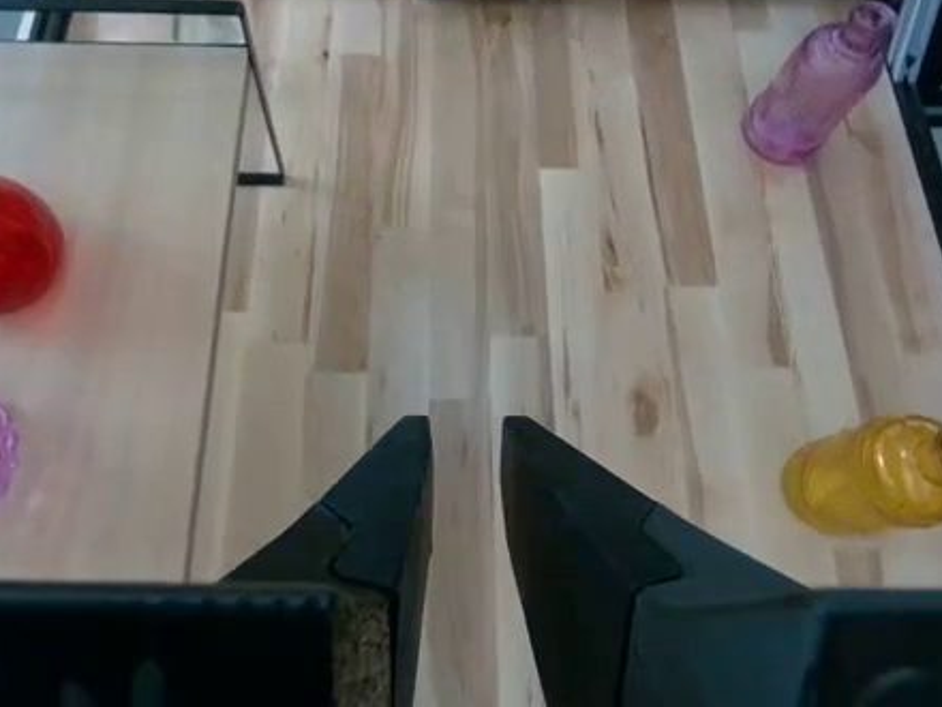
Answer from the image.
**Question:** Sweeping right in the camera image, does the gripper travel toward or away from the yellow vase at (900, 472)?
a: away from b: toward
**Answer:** b

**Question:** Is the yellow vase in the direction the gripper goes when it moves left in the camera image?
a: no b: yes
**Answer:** a

